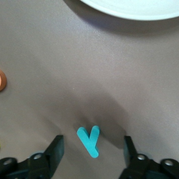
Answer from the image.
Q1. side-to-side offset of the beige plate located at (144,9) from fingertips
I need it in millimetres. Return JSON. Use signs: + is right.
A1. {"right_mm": 44}

